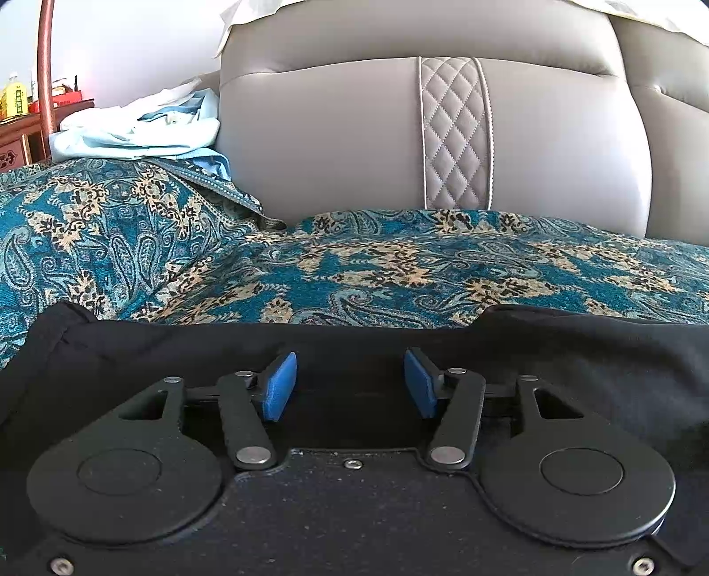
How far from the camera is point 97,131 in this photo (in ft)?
1.112

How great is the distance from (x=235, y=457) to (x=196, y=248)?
13.34 inches

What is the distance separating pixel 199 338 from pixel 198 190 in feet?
1.002

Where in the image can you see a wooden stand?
(44, 67)

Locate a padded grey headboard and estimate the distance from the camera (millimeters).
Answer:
[337, 133], 399 millimeters

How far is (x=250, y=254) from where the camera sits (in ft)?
1.092

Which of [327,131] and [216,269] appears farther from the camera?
[327,131]

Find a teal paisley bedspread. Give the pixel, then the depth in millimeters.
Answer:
(399, 270), 265 millimeters

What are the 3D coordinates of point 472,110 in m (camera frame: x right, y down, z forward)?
(0.147, -0.208, 0.351)

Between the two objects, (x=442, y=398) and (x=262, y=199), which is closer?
(x=442, y=398)

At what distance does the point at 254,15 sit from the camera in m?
0.396

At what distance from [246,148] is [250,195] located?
0.233ft

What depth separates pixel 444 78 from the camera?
1.164ft

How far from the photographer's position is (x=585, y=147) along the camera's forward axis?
0.335 metres

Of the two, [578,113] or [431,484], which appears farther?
[578,113]

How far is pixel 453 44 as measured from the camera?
0.365 m

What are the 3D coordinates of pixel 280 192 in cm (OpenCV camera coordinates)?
(-10.0, -11.8, 43.7)

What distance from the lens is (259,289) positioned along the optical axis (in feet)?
0.853

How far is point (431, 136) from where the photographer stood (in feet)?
1.207

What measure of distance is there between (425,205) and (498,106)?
0.539ft
